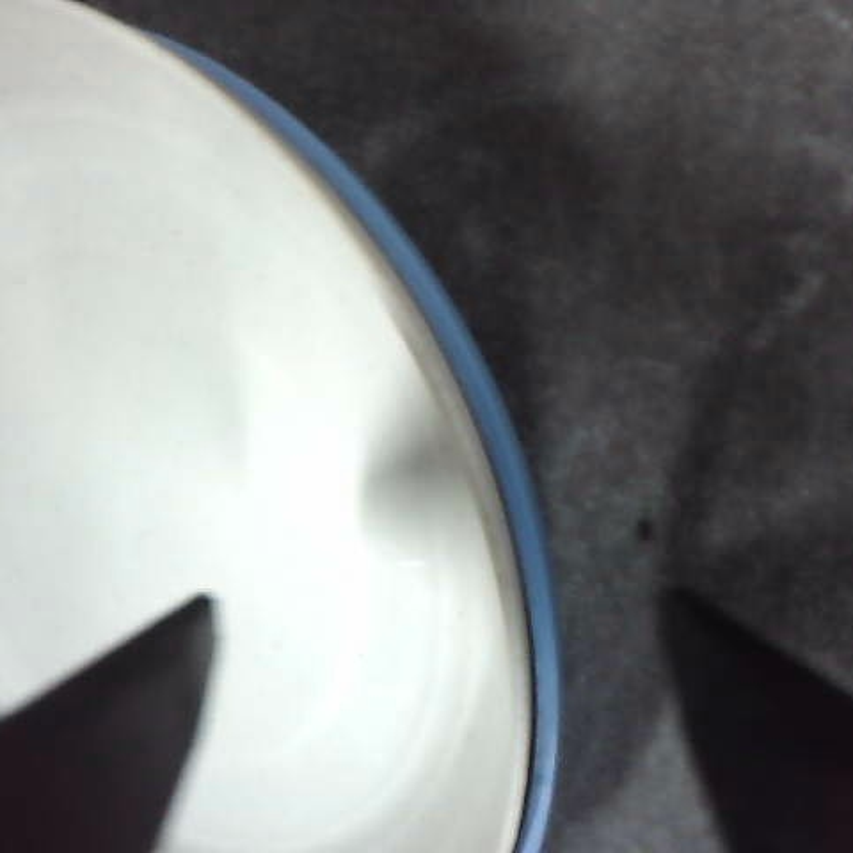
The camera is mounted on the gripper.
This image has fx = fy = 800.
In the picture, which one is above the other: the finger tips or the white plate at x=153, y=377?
the white plate at x=153, y=377
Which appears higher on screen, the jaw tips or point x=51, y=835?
the jaw tips
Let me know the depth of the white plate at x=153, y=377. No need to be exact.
approx. 17 centimeters
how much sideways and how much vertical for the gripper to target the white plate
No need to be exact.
6 centimeters to the left / 2 centimeters up
